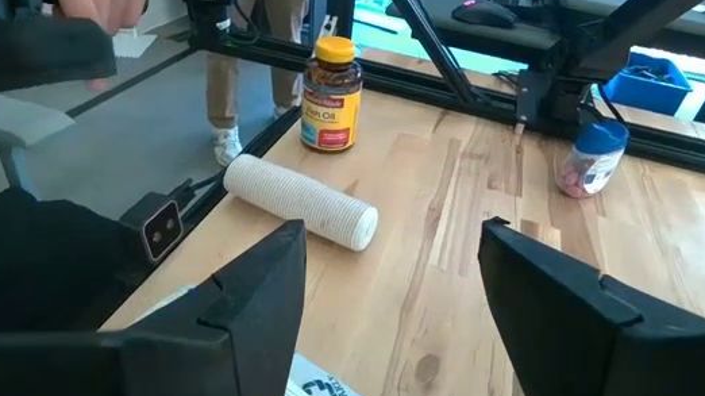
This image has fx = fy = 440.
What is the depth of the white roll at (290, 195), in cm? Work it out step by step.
True span ≈ 16.5 cm
Edge pixels: (229, 168), (373, 233)
Span in pixels = √((373 - 229)² + (233 - 168)²) = 158 px
Distance from the camera = focal length × true span / span in pixels = 440 × 16.5 / 158 = 45.9 cm
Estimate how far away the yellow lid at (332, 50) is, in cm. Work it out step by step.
True span ≈ 4.6 cm
Edge pixels: (315, 50), (354, 50)
Span in pixels = 354 - 315 = 39 px
Distance from the camera = focal length × true span / span in pixels = 440 × 4.6 / 39 = 51.9 cm
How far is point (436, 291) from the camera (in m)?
0.403
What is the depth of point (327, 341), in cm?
35.0
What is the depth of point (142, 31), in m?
2.959
